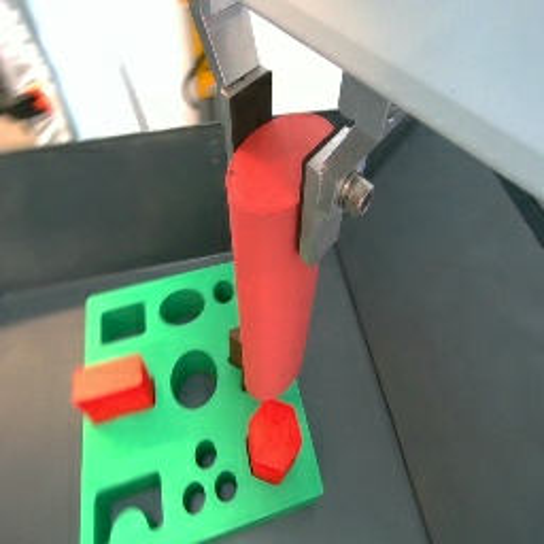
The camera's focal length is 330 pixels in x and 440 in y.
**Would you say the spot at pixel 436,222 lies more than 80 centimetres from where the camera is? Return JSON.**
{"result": false}

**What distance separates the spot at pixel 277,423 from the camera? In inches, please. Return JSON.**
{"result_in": 12.0}

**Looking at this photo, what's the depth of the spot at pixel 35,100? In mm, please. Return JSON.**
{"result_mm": 405}

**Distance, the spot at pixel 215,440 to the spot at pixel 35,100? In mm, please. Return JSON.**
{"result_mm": 377}

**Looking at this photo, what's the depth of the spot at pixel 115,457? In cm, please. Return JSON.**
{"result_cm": 33.1}

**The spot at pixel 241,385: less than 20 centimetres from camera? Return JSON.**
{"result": false}

